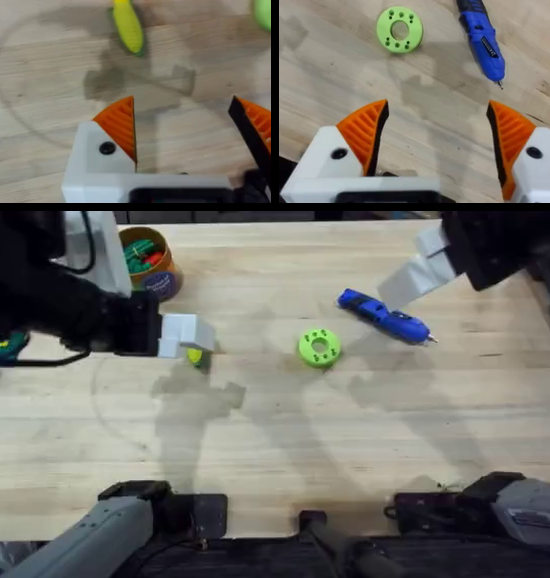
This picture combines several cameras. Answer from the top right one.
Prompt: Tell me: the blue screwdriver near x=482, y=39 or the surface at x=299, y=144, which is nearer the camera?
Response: blue screwdriver near x=482, y=39

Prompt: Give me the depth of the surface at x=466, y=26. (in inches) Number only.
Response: 15.9

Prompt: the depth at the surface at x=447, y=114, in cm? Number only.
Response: 46.7

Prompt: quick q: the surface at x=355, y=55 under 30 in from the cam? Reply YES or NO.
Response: YES

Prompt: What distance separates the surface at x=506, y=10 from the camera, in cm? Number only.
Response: 41.3

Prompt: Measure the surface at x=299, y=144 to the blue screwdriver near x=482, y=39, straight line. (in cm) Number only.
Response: 45.2

